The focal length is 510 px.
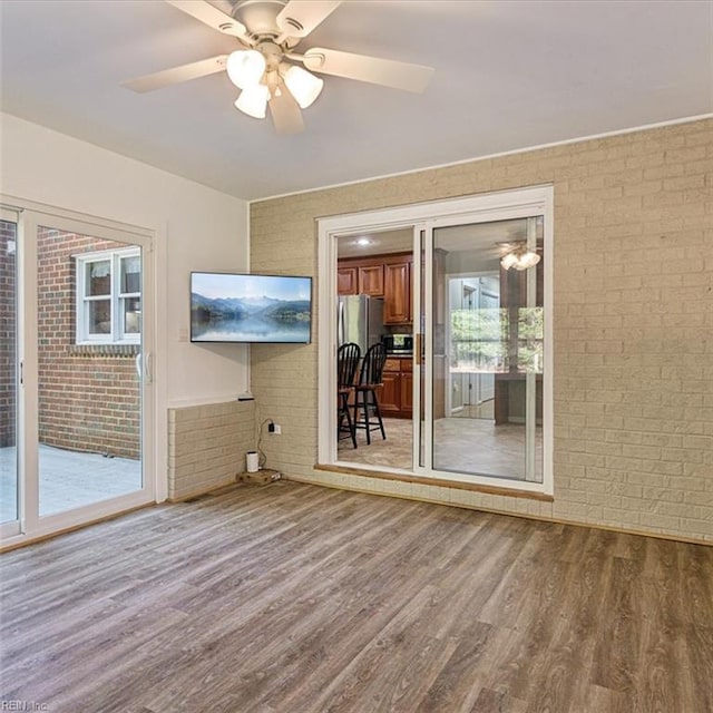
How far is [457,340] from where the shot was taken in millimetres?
3982

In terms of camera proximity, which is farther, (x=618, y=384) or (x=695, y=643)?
(x=618, y=384)

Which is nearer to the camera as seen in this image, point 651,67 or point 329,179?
point 651,67

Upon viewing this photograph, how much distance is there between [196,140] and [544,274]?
2522mm

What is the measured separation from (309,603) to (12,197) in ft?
9.33

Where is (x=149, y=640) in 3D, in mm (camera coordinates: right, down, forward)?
(-850, 1167, 2105)

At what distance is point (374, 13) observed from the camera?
2055mm

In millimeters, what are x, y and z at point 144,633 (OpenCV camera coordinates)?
(-894, 1166, 2154)

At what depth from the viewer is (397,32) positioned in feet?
7.18

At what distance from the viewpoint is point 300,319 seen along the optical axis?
4.44m

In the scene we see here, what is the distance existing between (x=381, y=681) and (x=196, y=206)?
3731mm

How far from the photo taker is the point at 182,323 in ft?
13.7

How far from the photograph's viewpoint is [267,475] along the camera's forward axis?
451 cm

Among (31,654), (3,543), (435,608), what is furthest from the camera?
(3,543)

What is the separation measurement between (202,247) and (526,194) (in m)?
2.63

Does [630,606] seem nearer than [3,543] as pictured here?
Yes

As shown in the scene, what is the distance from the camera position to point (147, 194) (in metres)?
3.86

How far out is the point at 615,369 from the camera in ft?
10.8

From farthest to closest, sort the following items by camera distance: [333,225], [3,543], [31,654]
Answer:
1. [333,225]
2. [3,543]
3. [31,654]

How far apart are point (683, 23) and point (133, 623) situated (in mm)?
3458

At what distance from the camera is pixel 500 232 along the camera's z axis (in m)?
3.79

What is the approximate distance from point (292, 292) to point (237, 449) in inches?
58.4

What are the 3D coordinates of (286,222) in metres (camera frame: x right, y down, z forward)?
(-0.63, -1.21, 4.62)
